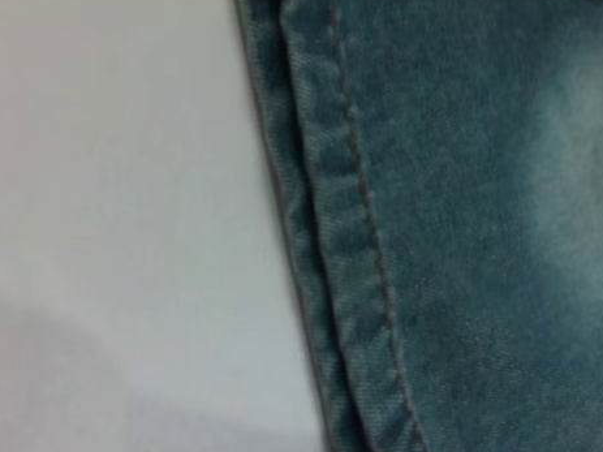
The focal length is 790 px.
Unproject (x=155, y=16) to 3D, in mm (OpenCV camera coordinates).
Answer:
(-28, -41, 157)

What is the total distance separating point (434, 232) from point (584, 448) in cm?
9.2

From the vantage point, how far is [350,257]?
0.605 ft

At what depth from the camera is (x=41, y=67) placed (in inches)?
5.58

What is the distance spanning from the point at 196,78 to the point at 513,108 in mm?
108

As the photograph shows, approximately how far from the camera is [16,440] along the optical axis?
0.135m

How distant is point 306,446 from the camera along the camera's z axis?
0.579ft

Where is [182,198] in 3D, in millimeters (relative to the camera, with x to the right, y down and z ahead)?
(-24, -5, 159)

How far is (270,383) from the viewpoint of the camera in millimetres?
171

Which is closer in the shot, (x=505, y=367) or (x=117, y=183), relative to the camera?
(x=117, y=183)

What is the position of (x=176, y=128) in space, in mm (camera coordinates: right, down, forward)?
(-25, -19, 159)

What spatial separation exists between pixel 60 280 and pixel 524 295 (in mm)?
139

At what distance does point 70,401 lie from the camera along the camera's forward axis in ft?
0.464

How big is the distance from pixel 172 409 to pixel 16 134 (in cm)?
5.9

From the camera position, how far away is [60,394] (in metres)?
0.140

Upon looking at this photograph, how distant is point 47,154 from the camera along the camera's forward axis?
0.464 feet

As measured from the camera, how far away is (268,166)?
174 millimetres

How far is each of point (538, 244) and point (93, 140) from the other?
0.142 meters

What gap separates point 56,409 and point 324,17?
0.101 metres

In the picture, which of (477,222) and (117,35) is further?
(477,222)
